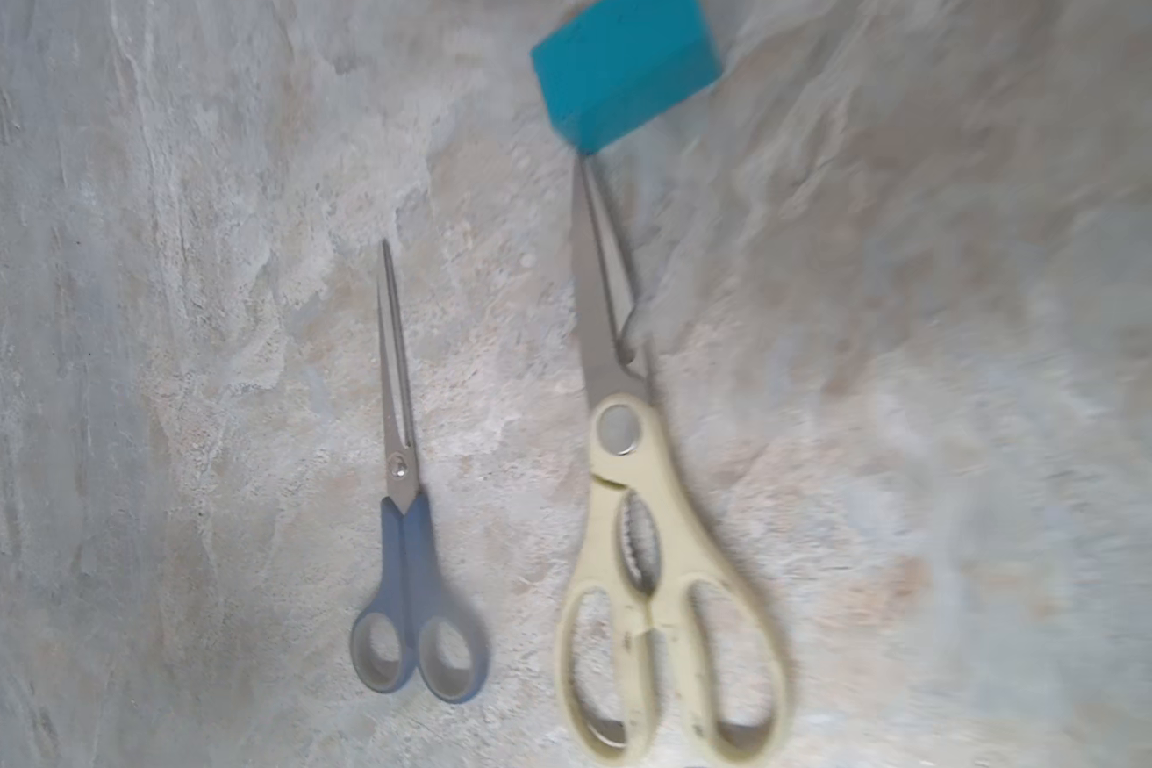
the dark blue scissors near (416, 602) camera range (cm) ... 25.5
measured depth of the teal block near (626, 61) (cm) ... 17.1
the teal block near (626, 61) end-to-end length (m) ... 0.050
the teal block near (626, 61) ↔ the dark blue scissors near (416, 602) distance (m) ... 0.206
